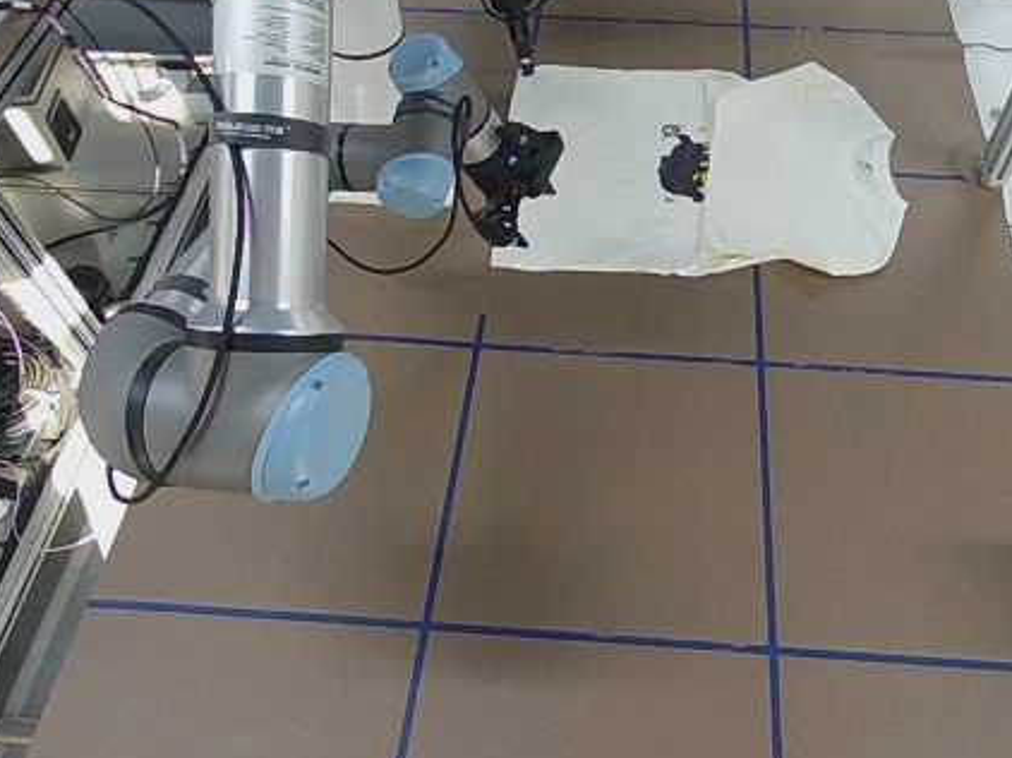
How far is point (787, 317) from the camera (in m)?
1.286
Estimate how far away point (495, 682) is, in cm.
98.4
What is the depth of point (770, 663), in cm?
100.0
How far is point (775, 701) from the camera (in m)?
0.975
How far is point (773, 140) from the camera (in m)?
1.500
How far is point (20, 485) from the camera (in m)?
1.883
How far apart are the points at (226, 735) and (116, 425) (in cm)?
45.8
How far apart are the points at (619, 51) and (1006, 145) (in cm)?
69.8
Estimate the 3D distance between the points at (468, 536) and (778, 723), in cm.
41.7
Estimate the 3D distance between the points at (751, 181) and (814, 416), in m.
0.450
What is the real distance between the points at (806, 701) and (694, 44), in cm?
119.6
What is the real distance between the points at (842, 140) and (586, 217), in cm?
47.2
